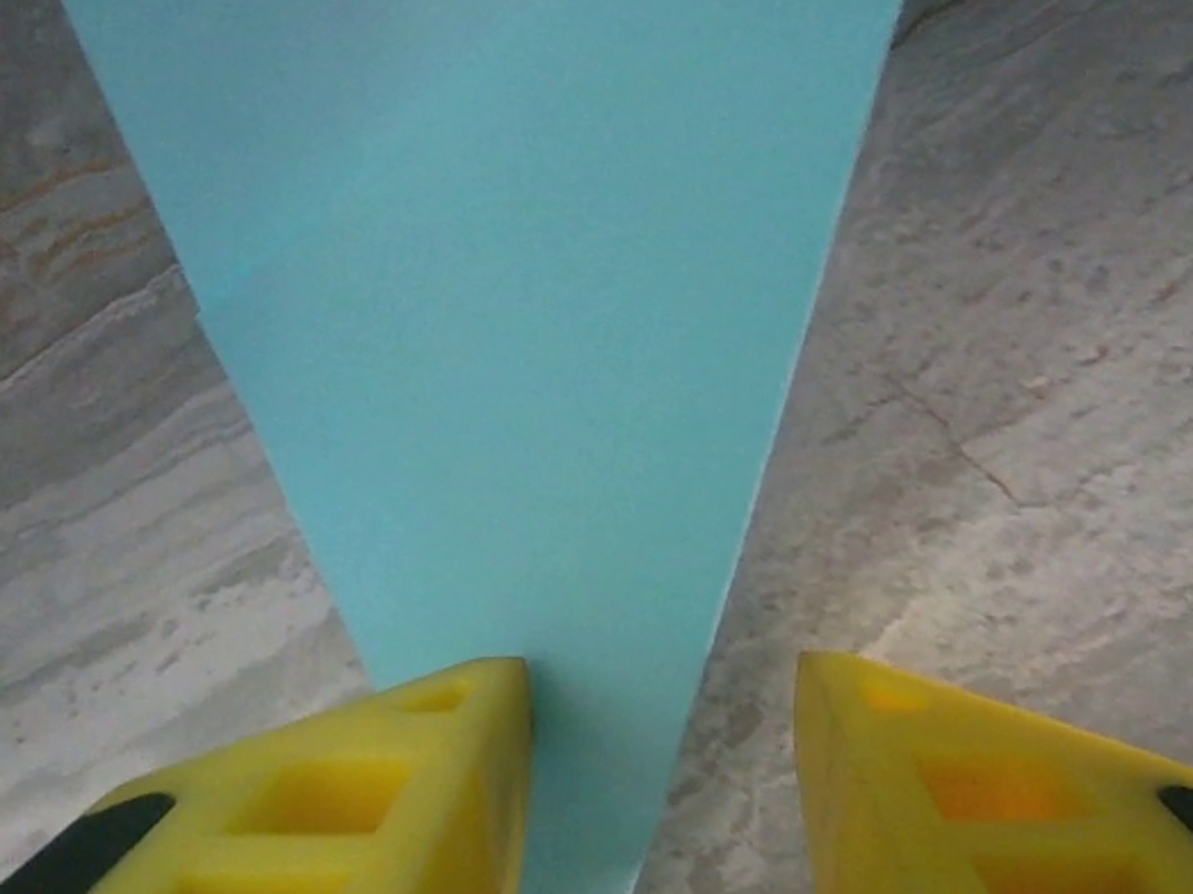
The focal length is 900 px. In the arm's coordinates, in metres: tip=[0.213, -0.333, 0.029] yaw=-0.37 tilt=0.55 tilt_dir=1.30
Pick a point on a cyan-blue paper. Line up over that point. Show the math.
Cyan-blue paper: pixel (489, 103)
Going straight down, the gripper lands at: (663, 680)
Error right in the picture ~ -0.021 m
Error up in the picture ~ 0.068 m
Picture right, in the arm's axes = (cos(yaw), sin(yaw)) = (cos(-0.37), sin(-0.37)) = (0.932, -0.362)
Picture up, in the arm's axes = (-sin(yaw), cos(yaw)) = (0.362, 0.932)
Move = error right * picture right + error up * picture up = -0.021 * (0.932, -0.362) + 0.068 * (0.362, 0.932) = (0.005, 0.071) m
Goal = tip + move = (0.213, -0.333) + (0.005, 0.071) = (0.218, -0.262) m
Distance to move = sqrt(0.005**2 + 0.071**2) = 0.071 m
Lined up before moving (within 0.02 m)? 0.071 >= 0.02, so no
